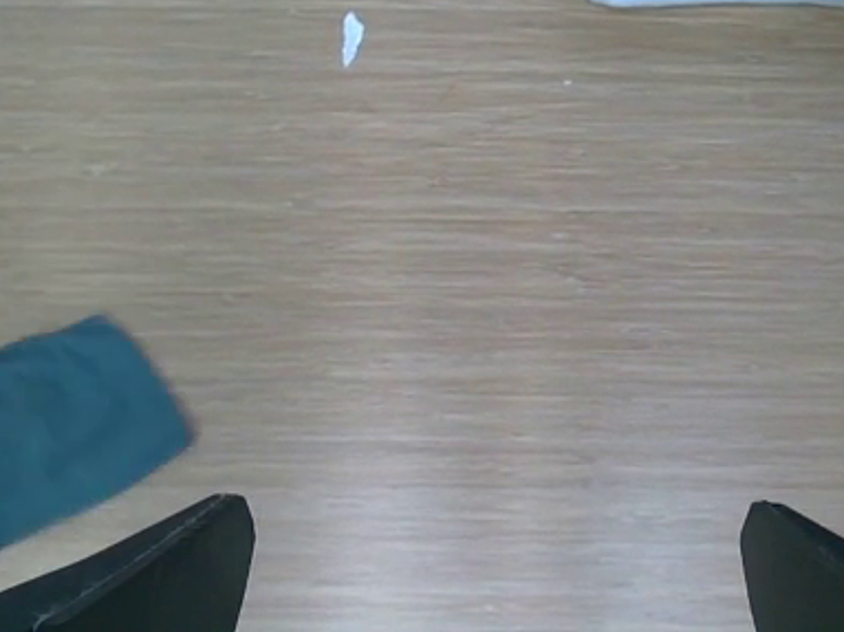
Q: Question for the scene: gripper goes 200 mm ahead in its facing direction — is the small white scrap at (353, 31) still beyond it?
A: yes
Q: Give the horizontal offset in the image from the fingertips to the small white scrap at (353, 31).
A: 8.0 cm to the left, roughly.
